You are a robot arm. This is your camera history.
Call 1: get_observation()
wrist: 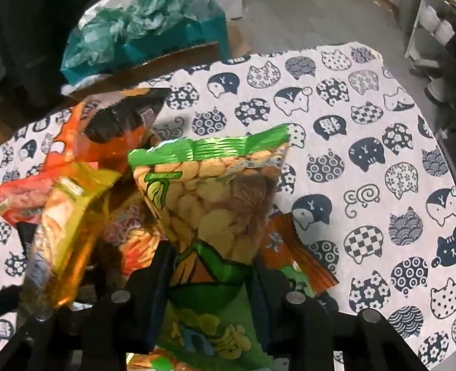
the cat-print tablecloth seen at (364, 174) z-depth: 23.7 centimeters
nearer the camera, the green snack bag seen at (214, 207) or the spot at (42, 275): the green snack bag seen at (214, 207)
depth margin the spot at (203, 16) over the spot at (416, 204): 19.2 centimeters
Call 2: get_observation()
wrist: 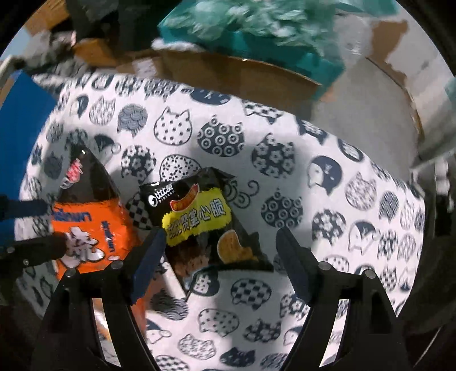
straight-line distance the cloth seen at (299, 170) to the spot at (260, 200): 4.5 centimeters
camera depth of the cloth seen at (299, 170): 14.8 centimeters
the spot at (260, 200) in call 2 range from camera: 15.4 centimeters
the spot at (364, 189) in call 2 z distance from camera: 13.7 centimeters
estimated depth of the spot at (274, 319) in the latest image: 13.6 centimeters
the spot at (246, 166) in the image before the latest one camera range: 11.0 centimeters
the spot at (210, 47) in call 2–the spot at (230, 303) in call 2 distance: 37.1 centimeters
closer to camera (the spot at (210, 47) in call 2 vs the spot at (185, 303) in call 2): the spot at (185, 303) in call 2
